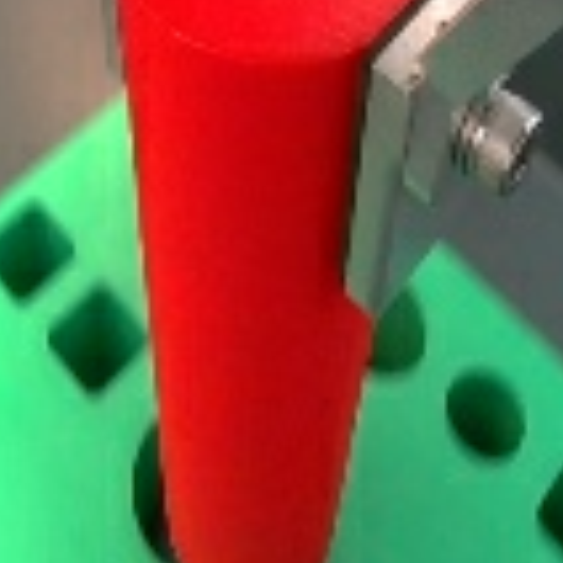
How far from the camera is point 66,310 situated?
28.3cm

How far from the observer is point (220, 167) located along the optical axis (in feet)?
0.408

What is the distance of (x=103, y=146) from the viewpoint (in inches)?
12.55

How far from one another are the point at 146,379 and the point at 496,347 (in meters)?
0.121

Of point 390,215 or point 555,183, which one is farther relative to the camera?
point 555,183

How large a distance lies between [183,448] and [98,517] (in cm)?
8.0

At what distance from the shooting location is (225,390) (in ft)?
0.523

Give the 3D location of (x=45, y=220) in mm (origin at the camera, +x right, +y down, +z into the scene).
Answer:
(-89, -17, 305)

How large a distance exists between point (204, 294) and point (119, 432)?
130mm

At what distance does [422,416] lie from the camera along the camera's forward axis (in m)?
0.277

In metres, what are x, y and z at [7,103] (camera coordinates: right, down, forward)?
(-0.134, -0.065, 0.398)

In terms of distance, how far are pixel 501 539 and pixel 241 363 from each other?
13.9cm

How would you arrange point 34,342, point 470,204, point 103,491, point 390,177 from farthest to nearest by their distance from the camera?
point 470,204 > point 34,342 > point 103,491 > point 390,177

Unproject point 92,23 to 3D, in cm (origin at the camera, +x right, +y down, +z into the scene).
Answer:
(-9.9, -10.0, 42.8)

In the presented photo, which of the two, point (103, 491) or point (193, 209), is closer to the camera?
point (193, 209)

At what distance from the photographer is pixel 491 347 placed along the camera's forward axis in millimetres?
292

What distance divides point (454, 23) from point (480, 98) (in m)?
0.010

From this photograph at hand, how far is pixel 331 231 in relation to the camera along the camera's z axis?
0.136 m

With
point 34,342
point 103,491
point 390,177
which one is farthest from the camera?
point 34,342

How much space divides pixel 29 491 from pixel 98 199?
0.091 m

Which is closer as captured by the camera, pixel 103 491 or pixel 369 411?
pixel 103 491

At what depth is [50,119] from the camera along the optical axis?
39.5cm

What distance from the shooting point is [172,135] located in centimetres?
12.5
